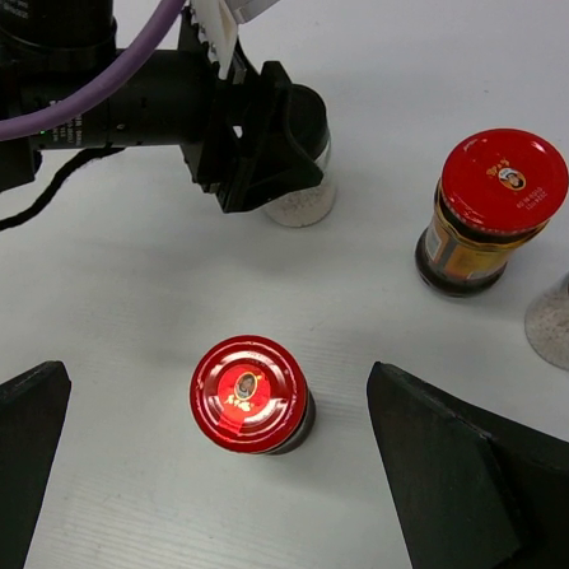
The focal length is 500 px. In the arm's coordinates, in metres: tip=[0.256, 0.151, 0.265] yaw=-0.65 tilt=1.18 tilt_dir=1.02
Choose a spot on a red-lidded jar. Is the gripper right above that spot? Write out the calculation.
Red-lidded jar: pixel (248, 393)
Where the gripper would land: (273, 413)
Gap right in the image ≈ -0.014 m
Gap up in the image ≈ 0.011 m
Image right, in the arm's axes = (cos(yaw), sin(yaw)) = (cos(-0.65), sin(-0.65)) = (0.796, -0.605)
Image up, in the arm's axes = (-sin(yaw), cos(yaw)) = (0.605, 0.796)
Move = gap right × image right + gap up × image up = -0.014 × (0.796, -0.605) + 0.011 × (0.605, 0.796) = (-0.004, 0.017) m
New position = tip + move = (0.256, 0.151) + (-0.004, 0.017) = (0.252, 0.168) m
Length of the move = √((-0.004)² + 0.017²) = 0.017 m
Lined up (within 0.02 m)? 0.017 < 0.02, so yes
